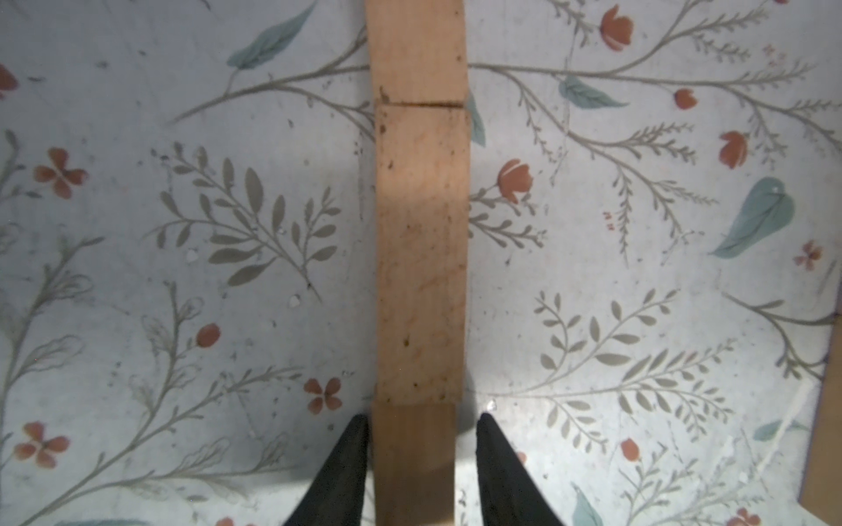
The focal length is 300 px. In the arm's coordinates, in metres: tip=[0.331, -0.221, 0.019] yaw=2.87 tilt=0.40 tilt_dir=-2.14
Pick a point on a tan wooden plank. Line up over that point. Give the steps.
Tan wooden plank: pixel (416, 30)
Where the gripper would land: (421, 428)
Offset right in the image ≈ -0.002 m
Offset up in the image ≈ 0.104 m
Image right, in the arm's axes = (cos(yaw), sin(yaw)) = (cos(2.87), sin(2.87)) = (-0.963, 0.268)
Image up, in the arm's axes = (-sin(yaw), cos(yaw)) = (-0.268, -0.963)
Move = offset right · image right + offset up · image up = -0.002 · (-0.963, 0.268) + 0.104 · (-0.268, -0.963) = (-0.026, -0.101) m
New position = tip + move = (0.331, -0.221) + (-0.026, -0.101) = (0.305, -0.322) m
Distance to move = √((-0.026)² + (-0.101)²) = 0.104 m
Lined up before moving (within 0.02 m)? 0.104 ≥ 0.02, so no
